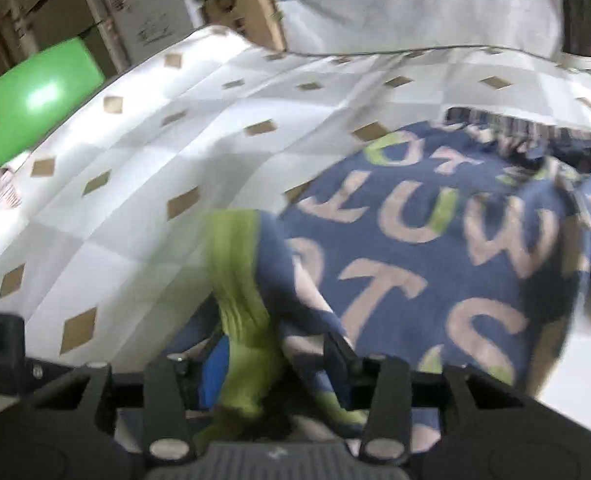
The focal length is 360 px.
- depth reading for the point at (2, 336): 81 mm
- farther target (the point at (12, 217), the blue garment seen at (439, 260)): The point at (12, 217)
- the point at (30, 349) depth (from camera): 281 mm
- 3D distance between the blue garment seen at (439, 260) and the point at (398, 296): 40 mm
